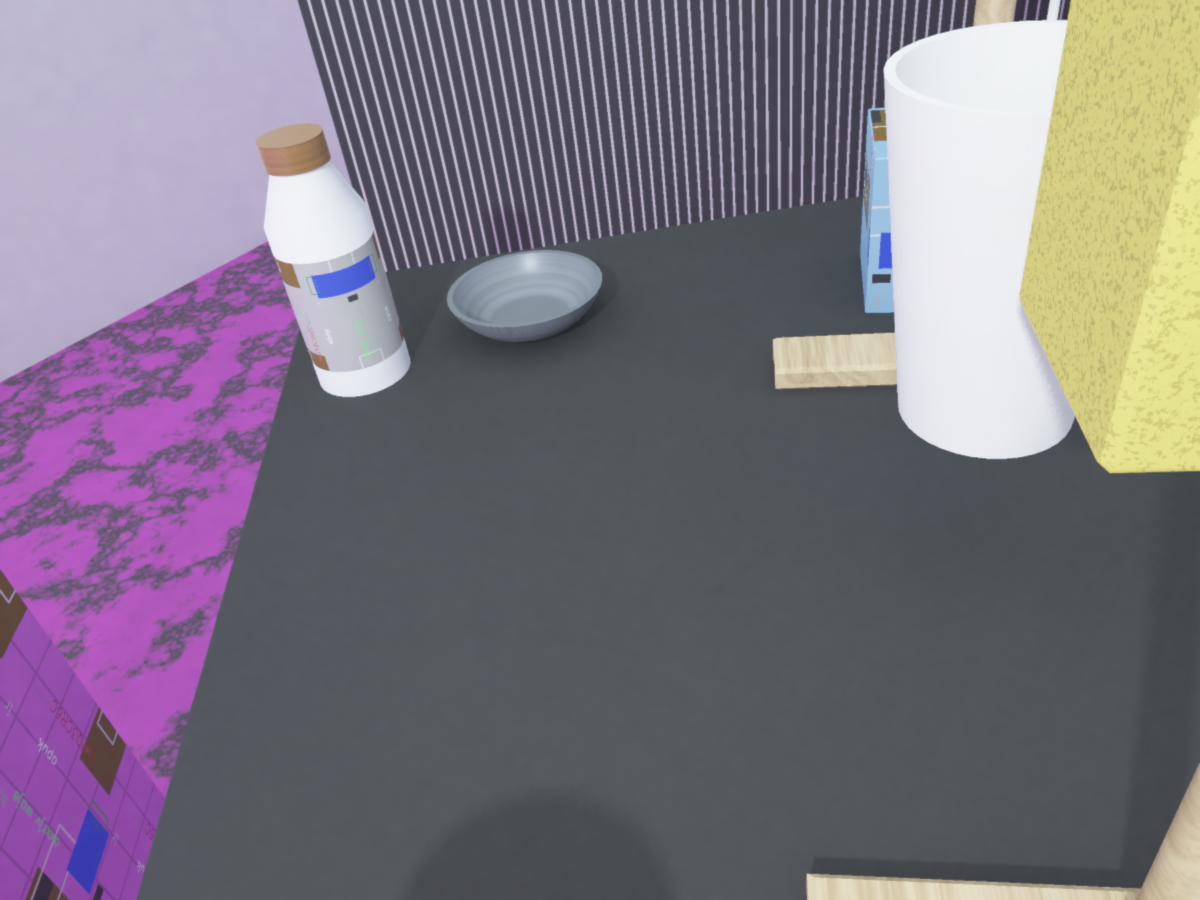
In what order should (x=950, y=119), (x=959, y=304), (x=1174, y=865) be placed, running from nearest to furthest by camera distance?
(x=1174, y=865) → (x=950, y=119) → (x=959, y=304)

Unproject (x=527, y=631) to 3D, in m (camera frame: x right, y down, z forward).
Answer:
(-0.026, 0.066, 0.343)

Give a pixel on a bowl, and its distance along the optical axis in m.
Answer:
(525,294), 0.535 m

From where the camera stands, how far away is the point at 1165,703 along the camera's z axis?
0.950 ft

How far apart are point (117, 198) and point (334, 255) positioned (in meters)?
2.362

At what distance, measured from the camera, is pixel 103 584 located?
5.582 ft

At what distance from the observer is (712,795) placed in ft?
0.930

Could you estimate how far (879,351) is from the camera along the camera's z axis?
0.436 m

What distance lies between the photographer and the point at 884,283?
47.3 cm

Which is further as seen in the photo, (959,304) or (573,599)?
(573,599)

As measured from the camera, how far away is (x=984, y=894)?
0.240 metres

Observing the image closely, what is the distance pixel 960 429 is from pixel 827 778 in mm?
116

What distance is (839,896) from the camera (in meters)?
0.244

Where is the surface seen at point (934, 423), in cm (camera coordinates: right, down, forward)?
(10.8, -0.9, 30.6)

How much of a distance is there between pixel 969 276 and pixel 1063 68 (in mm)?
82

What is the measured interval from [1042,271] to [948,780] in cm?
15.5

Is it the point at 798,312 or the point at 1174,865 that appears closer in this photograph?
the point at 1174,865

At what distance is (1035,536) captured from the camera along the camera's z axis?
35.0 centimetres
